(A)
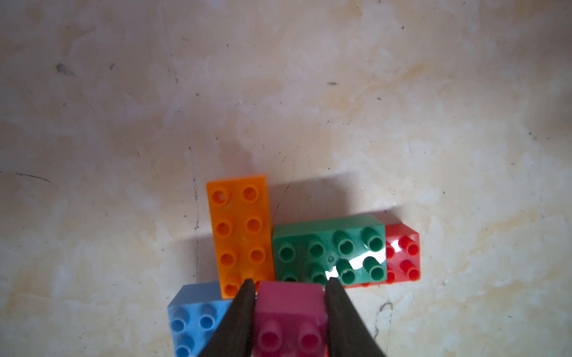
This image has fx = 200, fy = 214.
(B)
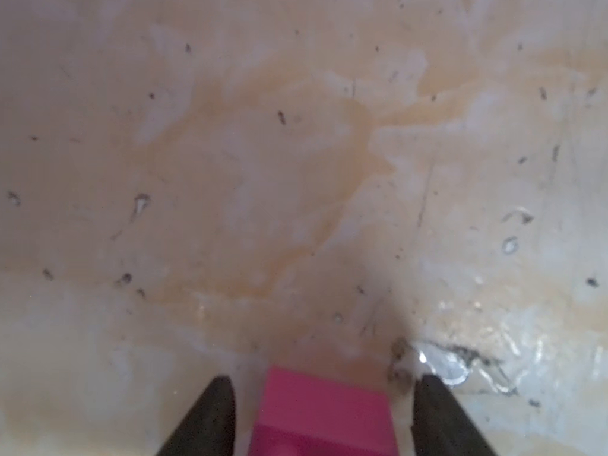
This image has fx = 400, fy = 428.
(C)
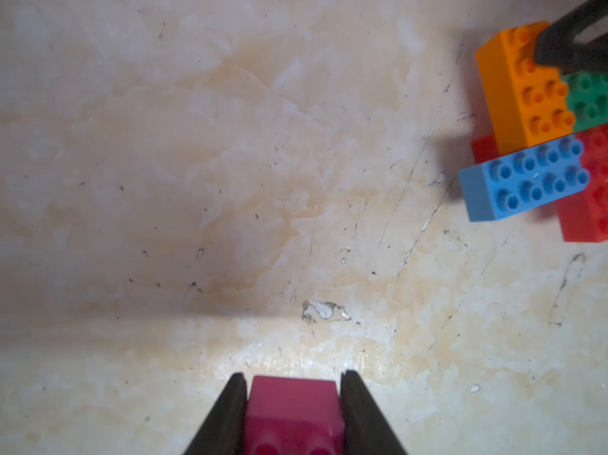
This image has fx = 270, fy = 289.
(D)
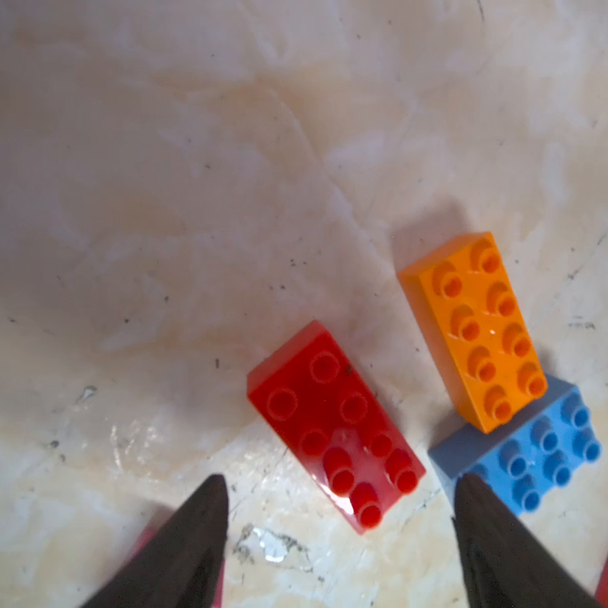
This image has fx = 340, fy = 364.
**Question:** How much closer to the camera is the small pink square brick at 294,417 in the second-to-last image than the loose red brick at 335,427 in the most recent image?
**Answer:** 3 centimetres.

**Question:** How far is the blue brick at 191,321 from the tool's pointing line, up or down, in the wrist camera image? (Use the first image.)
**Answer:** Down by 3 centimetres.

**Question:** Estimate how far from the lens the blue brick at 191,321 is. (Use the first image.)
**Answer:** 12 centimetres.

